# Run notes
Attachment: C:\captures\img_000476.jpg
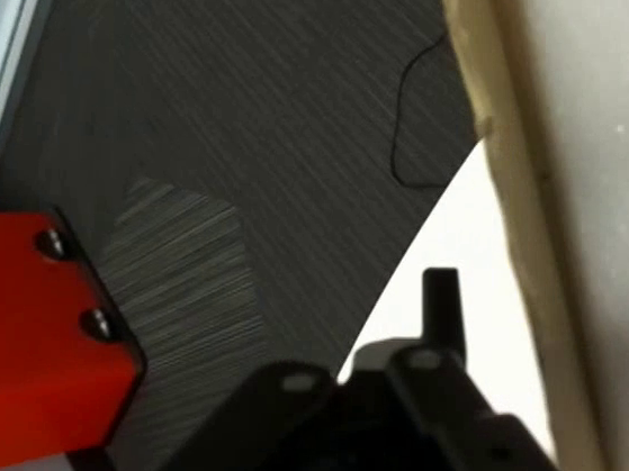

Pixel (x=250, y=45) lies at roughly 1.72 metres from the camera.
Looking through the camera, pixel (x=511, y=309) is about 0.36 metres away.
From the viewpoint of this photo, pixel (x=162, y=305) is 2.02 metres away.
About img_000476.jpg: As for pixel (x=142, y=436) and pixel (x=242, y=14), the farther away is pixel (x=142, y=436).
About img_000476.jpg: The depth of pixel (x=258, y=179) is 1.74 metres.
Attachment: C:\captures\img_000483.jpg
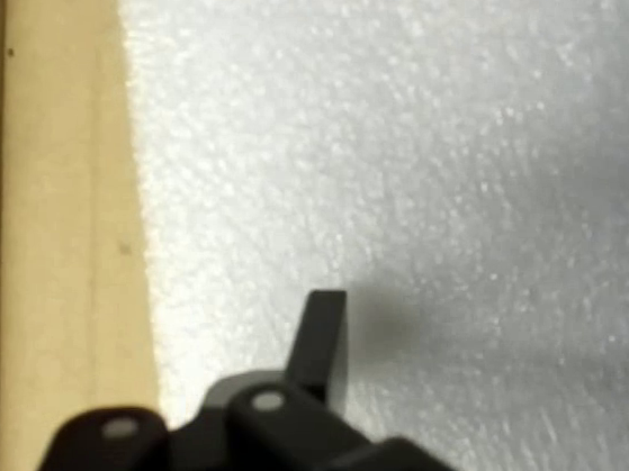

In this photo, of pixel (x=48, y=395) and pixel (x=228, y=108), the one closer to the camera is pixel (x=228, y=108).
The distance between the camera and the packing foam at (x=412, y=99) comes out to 0.16 metres.
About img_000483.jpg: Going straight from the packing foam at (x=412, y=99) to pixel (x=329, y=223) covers 0.03 metres.
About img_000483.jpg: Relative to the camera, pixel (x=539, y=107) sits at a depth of 0.15 metres.
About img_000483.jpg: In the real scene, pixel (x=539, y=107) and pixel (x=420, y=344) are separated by 0.05 metres, point to point.
